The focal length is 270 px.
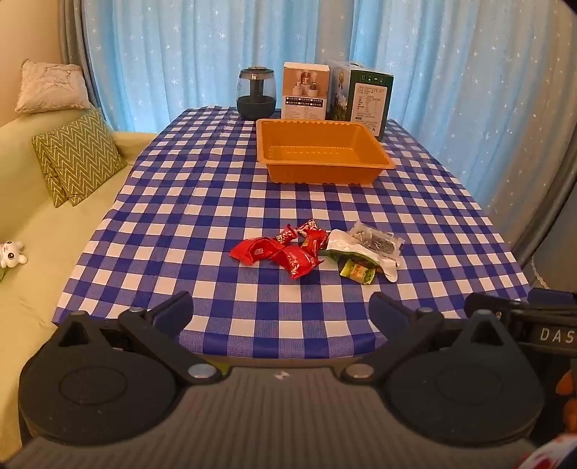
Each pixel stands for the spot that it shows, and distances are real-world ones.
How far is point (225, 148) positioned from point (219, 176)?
0.129 metres

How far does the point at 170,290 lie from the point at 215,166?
329 millimetres

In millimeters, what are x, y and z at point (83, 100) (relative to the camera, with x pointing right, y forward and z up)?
(-1048, 1016, 679)

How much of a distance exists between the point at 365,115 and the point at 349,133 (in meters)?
0.101

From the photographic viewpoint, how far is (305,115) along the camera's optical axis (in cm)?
76.5

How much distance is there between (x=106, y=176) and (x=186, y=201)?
37.81 inches

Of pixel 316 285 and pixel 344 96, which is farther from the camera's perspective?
pixel 344 96

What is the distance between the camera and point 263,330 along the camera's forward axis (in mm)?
302

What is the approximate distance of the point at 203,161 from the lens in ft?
1.947

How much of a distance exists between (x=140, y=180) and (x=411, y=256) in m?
0.557

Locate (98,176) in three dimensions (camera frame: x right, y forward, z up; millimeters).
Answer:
(-891, 1079, 255)

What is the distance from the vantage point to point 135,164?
576mm

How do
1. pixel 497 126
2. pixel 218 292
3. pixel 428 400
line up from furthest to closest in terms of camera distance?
pixel 497 126, pixel 218 292, pixel 428 400

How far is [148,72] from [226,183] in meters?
1.045

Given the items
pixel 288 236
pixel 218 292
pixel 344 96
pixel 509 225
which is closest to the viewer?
pixel 218 292

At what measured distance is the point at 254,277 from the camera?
36.4cm

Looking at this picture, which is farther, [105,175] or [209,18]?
[105,175]

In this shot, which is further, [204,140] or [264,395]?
[204,140]

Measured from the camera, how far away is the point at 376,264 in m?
0.363

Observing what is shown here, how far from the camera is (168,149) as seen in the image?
2.082ft

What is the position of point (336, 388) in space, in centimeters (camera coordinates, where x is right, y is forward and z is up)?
(1.3, 5.4, -3.7)

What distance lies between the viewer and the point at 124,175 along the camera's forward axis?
1.164 m

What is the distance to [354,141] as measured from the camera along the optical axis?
65.5cm
